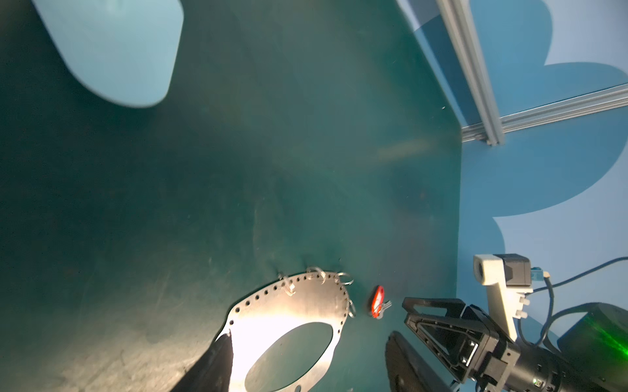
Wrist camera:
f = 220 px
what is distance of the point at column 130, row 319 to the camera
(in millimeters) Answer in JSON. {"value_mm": 134}
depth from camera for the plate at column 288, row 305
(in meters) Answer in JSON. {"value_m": 0.22}
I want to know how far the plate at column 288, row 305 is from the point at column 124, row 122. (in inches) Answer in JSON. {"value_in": 7}
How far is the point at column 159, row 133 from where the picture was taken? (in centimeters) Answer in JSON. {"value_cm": 14}
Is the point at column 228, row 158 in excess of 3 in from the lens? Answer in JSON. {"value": true}
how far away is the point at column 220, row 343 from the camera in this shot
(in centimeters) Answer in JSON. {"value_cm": 9}
